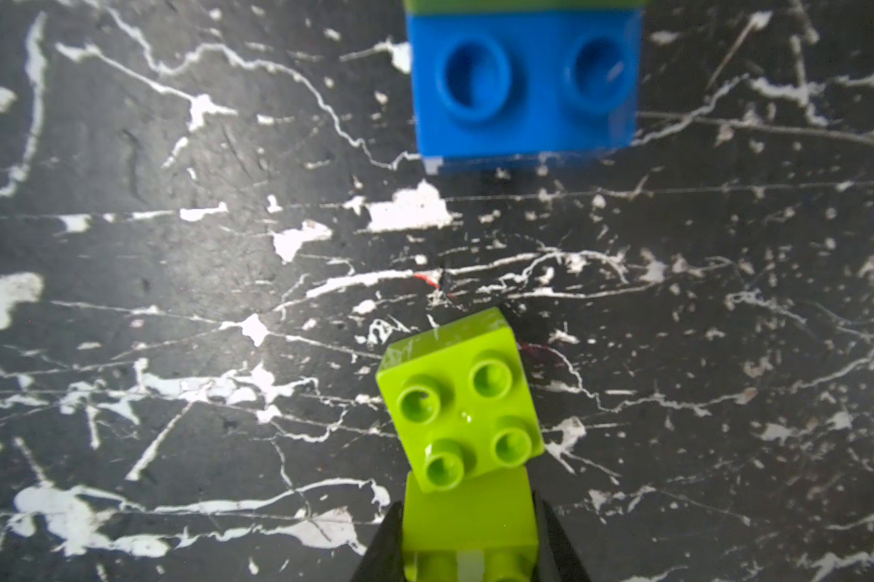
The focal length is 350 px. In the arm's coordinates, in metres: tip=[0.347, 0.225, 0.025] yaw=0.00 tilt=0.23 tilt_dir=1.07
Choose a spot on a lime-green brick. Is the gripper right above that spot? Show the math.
Lime-green brick: at (451, 381)
Where the gripper would land: (476, 519)
Error right in the image ~ -0.007 m
Error up in the image ~ 0.041 m
Image right, in the arm's axes = (cos(yaw), sin(yaw)) = (cos(0.00), sin(0.00)) = (1.000, 0.000)
Image up, in the arm's axes = (-sin(yaw), cos(yaw)) = (0.000, 1.000)
Move = error right * image right + error up * image up = -0.007 * (1.000, 0.000) + 0.041 * (0.000, 1.000) = (-0.007, 0.041) m
New position = tip + move = (0.347, 0.225) + (-0.007, 0.041) = (0.340, 0.266) m
Length of the move = sqrt((-0.007)**2 + 0.041**2) = 0.042 m
Lined up (within 0.02 m)? 0.042 >= 0.02, so no
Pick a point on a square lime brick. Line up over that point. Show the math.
Square lime brick: at (469, 542)
Where the gripper would land: (476, 519)
Error right in the image ~ -0.004 m
Error up in the image ~ 0.011 m, after correcting for the viewing angle (in raw pixels, the point is below the landing spot)
Image right, in the arm's axes = (cos(yaw), sin(yaw)) = (cos(0.00), sin(0.00)) = (1.000, 0.000)
Image up, in the arm's axes = (-sin(yaw), cos(yaw)) = (0.000, 1.000)
Move = error right * image right + error up * image up = -0.004 * (1.000, 0.000) + 0.011 * (0.000, 1.000) = (-0.004, 0.011) m
New position = tip + move = (0.347, 0.225) + (-0.004, 0.011) = (0.343, 0.236) m
Length of the move = sqrt((-0.004)**2 + 0.011**2) = 0.012 m
Lined up to begin with (within 0.02 m)? 0.012 < 0.02, so yes
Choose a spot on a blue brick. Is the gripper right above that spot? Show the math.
Blue brick: at (521, 81)
Where the gripper would land: (476, 519)
Error right in the image ~ 0.002 m
Error up in the image ~ 0.089 m
Image right, in the arm's axes = (cos(yaw), sin(yaw)) = (cos(0.00), sin(0.00)) = (1.000, 0.000)
Image up, in the arm's axes = (-sin(yaw), cos(yaw)) = (0.000, 1.000)
Move = error right * image right + error up * image up = 0.002 * (1.000, 0.000) + 0.089 * (0.000, 1.000) = (0.002, 0.089) m
New position = tip + move = (0.347, 0.225) + (0.002, 0.089) = (0.349, 0.314) m
Length of the move = sqrt(0.002**2 + 0.089**2) = 0.089 m
Lined up (within 0.02 m)? 0.089 >= 0.02, so no
